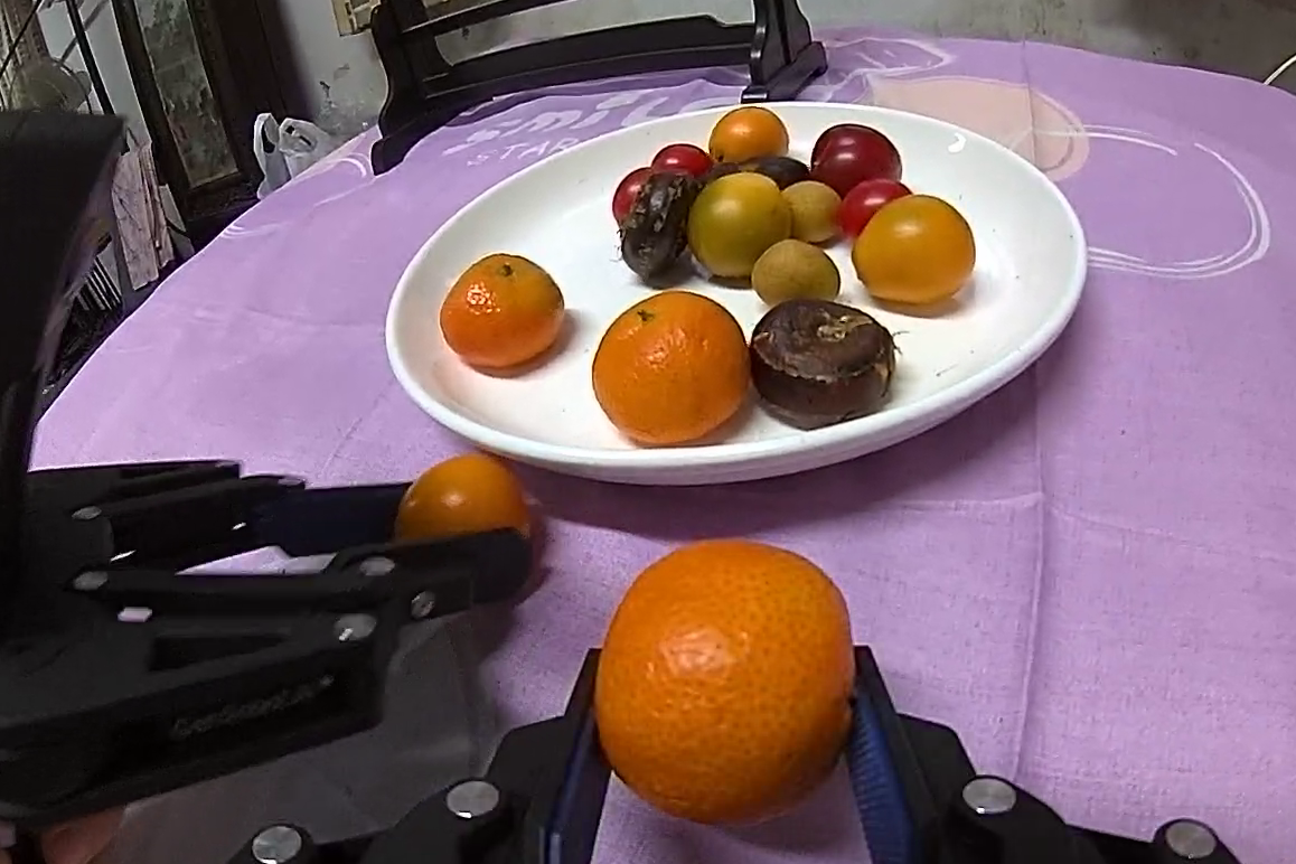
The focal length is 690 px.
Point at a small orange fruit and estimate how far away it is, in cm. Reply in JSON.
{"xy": [728, 659], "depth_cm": 9.3}
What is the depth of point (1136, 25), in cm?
69.5
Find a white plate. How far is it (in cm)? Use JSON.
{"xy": [547, 214], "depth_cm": 30.1}
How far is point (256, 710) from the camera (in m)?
0.084
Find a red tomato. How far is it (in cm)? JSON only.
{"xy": [870, 194], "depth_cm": 23.5}
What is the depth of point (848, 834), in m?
0.126
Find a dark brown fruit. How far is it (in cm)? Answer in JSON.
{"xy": [820, 360], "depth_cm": 18.2}
